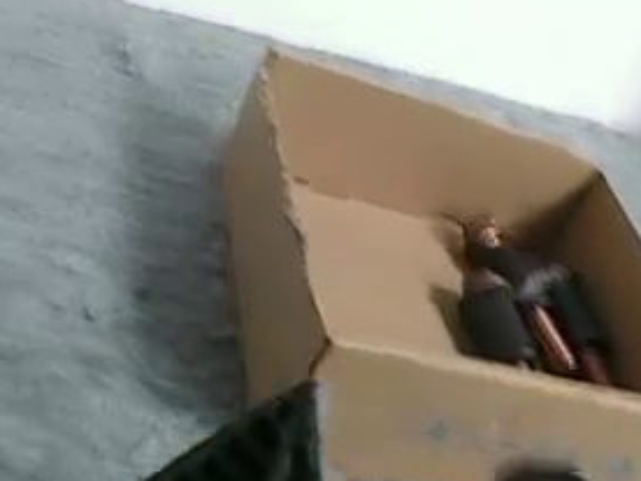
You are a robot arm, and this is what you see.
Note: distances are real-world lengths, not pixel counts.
**Question:** how far the spot at pixel (x=323, y=365) from the spot at pixel (x=609, y=42)
A rough figure will do.
**Answer:** 16 inches

**Question:** Range to the spot at pixel (x=611, y=29)? A rough figure will do.
**Answer:** 24 inches

**Question:** Estimate depth: the spot at pixel (x=458, y=475). A rough figure will do.
**Answer:** 12 inches

